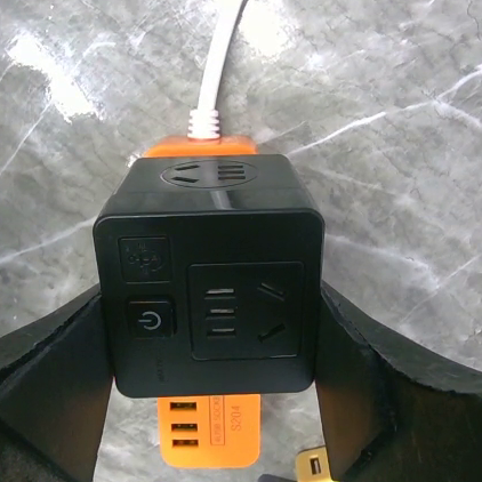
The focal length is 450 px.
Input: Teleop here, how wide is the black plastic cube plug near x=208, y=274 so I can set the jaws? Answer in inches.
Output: Approximately 2.3 inches
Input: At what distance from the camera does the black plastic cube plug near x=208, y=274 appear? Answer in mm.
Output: Approximately 118 millimetres
